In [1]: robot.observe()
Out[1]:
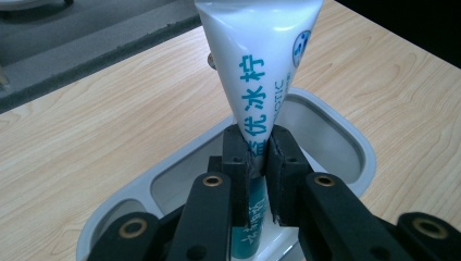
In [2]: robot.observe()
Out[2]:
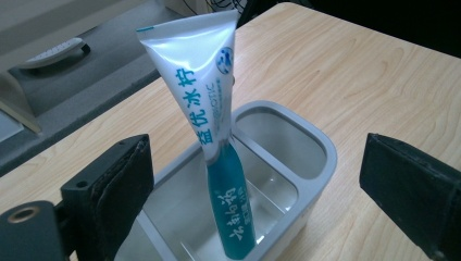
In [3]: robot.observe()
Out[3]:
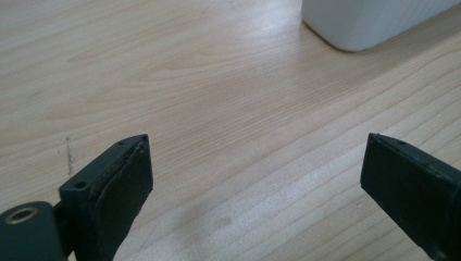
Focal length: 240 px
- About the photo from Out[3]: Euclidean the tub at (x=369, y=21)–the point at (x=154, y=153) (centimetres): 16.3
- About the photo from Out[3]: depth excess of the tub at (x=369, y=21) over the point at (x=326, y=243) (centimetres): 3.6
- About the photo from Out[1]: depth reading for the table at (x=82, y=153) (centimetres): 25.0
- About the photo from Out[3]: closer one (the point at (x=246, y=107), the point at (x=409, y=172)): point at (x=409, y=172)
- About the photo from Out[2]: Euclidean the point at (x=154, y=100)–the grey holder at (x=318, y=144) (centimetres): 26.9
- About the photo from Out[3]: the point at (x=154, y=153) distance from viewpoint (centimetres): 14.9
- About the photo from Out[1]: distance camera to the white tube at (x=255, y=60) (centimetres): 6.5
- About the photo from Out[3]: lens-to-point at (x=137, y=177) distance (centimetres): 8.0
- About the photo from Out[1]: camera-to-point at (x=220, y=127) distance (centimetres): 13.4
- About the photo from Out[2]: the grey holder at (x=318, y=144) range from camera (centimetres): 15.1
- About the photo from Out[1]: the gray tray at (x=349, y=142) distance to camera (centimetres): 13.8
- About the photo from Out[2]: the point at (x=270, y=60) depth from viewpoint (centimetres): 37.4
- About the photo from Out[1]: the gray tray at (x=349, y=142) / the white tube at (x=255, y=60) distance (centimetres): 10.0
